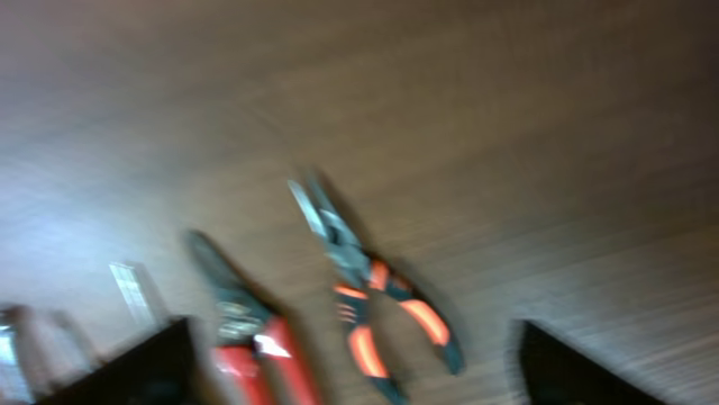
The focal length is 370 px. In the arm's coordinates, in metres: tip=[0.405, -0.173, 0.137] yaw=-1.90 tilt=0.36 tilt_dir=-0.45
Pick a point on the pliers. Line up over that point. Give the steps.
Pliers: at (365, 271)
Where the gripper would land: (347, 241)
Error right in the image ≈ 0.012 m
Error up in the image ≈ -0.019 m
Image right, in the arm's axes = (cos(yaw), sin(yaw)) = (cos(-1.90), sin(-1.90)) = (-0.323, -0.946)
Image up, in the arm's axes = (-sin(yaw), cos(yaw)) = (0.946, -0.323)
Move = error right · image right + error up · image up = 0.012 · (-0.323, -0.946) + (-0.019) · (0.946, -0.323) = (-0.022, -0.005) m
New position = tip + move = (0.405, -0.173) + (-0.022, -0.005) = (0.383, -0.178) m
Distance to move = √((-0.022)² + (-0.005)²) = 0.023 m
Lined up already (within 0.02 m)? 0.023 ≥ 0.02, so no
